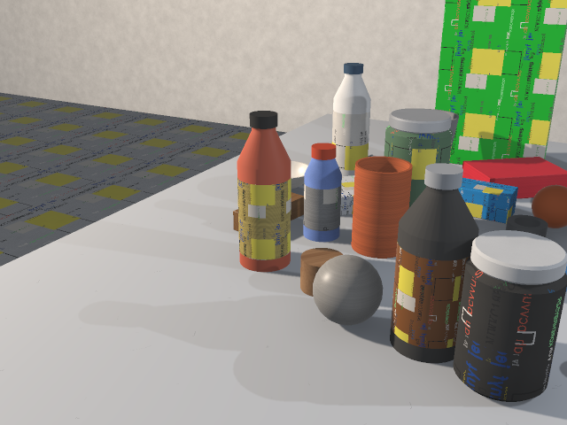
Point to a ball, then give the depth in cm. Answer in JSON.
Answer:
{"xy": [551, 205], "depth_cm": 78.4}

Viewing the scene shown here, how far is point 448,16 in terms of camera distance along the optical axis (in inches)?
39.15

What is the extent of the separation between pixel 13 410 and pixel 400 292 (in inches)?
12.84

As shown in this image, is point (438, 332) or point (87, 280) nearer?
point (438, 332)

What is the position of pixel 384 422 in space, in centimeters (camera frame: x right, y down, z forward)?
(7.6, 15.9, 47.1)

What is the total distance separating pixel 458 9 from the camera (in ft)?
3.230

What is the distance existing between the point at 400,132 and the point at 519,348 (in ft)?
1.123

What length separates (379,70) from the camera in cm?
331.3

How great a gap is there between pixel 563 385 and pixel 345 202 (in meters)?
0.397

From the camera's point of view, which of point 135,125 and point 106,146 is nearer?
point 106,146

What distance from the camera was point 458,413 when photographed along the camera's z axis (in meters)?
0.481

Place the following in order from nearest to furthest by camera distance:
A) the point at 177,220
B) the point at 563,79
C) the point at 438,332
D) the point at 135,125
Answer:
the point at 438,332, the point at 177,220, the point at 563,79, the point at 135,125

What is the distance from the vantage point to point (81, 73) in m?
4.334

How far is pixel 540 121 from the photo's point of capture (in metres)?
0.987

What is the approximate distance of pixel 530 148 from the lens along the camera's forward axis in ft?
3.307

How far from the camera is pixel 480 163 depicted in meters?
0.960

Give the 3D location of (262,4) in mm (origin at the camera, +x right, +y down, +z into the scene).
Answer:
(-118, -1173, 3509)

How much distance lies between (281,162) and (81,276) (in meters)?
0.255
